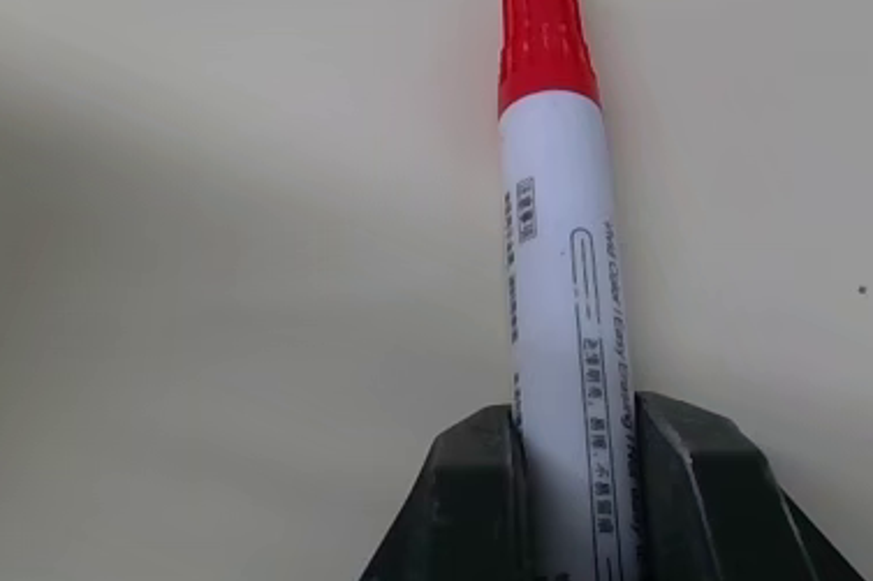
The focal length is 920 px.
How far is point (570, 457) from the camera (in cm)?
8.9
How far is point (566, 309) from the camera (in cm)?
9.7
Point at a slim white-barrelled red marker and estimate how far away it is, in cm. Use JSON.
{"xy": [573, 450], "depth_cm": 8.9}
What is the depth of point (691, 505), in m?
0.073
